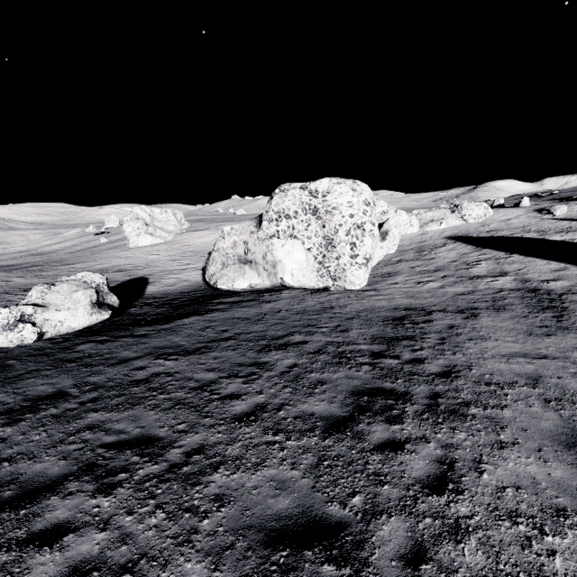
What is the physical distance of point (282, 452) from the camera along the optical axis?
5.71 meters

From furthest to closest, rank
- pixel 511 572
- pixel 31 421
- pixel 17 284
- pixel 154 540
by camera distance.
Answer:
1. pixel 17 284
2. pixel 31 421
3. pixel 154 540
4. pixel 511 572

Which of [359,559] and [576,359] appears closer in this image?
[359,559]

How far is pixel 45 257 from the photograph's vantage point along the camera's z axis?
66000 mm

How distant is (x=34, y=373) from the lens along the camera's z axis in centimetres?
988

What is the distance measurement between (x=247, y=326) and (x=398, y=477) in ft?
31.6

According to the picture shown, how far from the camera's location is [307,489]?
16.0 feet

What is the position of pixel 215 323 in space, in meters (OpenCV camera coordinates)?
(-3.70, 1.77, 14.73)

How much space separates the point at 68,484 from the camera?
520 centimetres

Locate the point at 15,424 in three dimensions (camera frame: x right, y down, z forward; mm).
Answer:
(-6658, 3312, 7043)

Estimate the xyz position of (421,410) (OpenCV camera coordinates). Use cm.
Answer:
(314, 288, 681)

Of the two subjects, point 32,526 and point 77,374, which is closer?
point 32,526

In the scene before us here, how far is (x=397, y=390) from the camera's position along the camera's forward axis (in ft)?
25.2

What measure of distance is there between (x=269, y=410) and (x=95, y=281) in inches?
612

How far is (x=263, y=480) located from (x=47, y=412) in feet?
20.7

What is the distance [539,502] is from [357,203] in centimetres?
1548

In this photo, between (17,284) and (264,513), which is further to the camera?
(17,284)

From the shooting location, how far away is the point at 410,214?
3888cm

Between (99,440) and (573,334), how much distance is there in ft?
50.3

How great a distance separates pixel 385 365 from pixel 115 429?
7504 millimetres

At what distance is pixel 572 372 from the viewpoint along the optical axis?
8.14 metres

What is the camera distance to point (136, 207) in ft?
199

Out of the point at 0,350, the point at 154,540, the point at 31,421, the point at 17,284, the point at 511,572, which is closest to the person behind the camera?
the point at 511,572
